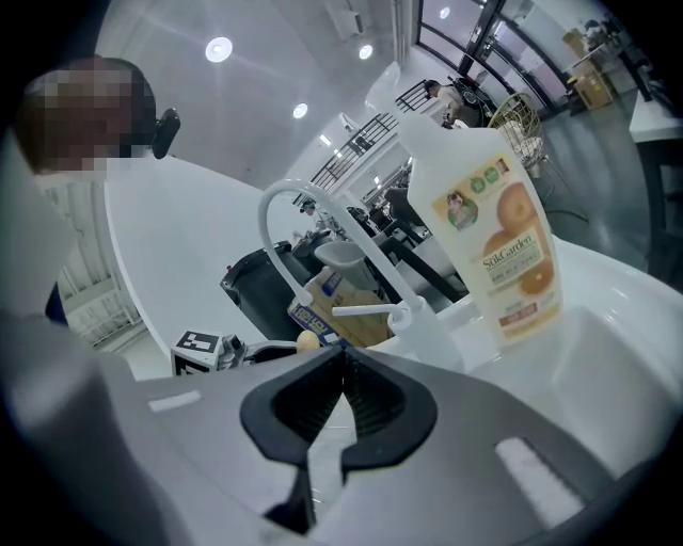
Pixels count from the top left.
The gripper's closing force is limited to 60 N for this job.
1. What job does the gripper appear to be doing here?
It seems to be handling a thin, pale object beside a white sink, though the exact task isn't clear.
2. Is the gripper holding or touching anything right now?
The black jaws seem to be pinching a thin, pale, flat object that looks like a blade or strip.
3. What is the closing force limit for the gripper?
60 N
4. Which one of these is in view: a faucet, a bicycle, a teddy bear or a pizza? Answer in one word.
Faucet
5. Camera distance of pixel (300, 190) (inches)?
6.6 inches.
